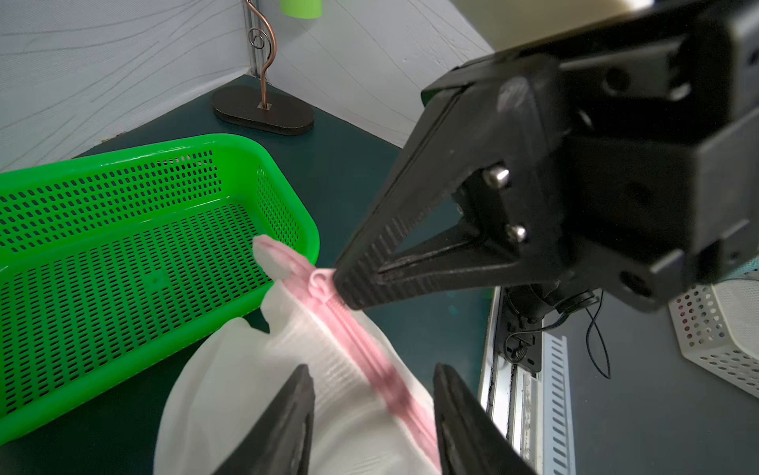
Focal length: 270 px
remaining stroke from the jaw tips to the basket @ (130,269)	224 mm
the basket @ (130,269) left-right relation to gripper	left
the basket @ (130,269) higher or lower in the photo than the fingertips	higher
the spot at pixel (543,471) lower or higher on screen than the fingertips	lower
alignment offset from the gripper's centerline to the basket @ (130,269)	318 mm to the left, then 112 mm down
